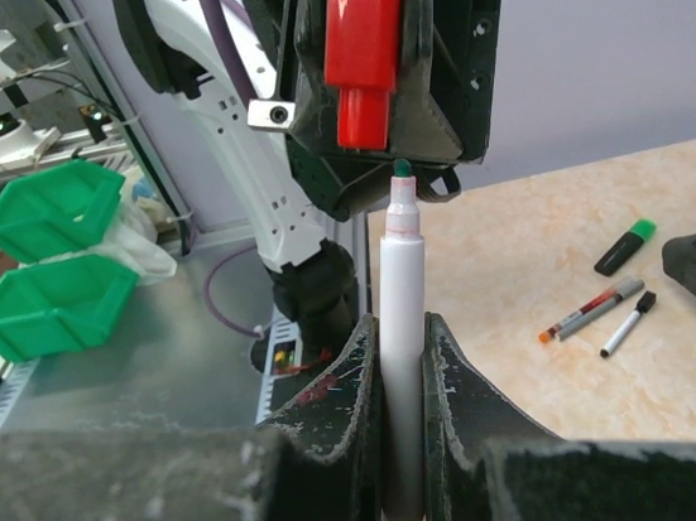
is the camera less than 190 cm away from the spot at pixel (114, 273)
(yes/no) yes
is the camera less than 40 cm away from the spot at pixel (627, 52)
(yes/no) no
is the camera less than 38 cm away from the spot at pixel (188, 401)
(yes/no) no
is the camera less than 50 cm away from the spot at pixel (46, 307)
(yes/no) no
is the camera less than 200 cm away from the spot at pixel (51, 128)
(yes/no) yes
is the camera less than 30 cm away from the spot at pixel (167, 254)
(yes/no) no
